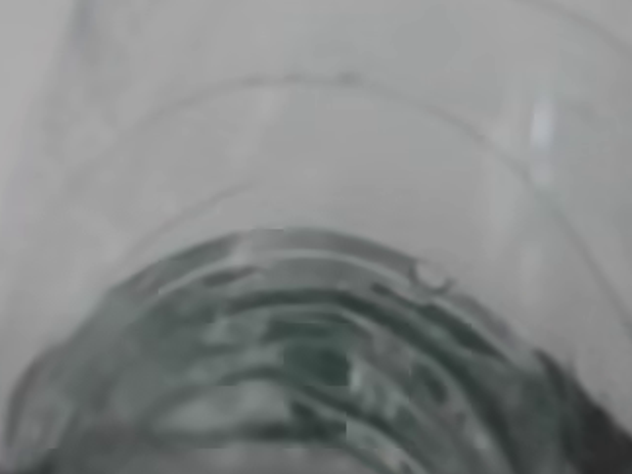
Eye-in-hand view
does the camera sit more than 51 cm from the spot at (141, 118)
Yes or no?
no
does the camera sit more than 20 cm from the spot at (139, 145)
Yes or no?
yes
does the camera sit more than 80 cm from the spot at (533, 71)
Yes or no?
no
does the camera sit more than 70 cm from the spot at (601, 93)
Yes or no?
no
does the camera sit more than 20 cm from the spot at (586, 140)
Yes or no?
yes
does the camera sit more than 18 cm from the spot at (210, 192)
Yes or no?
yes
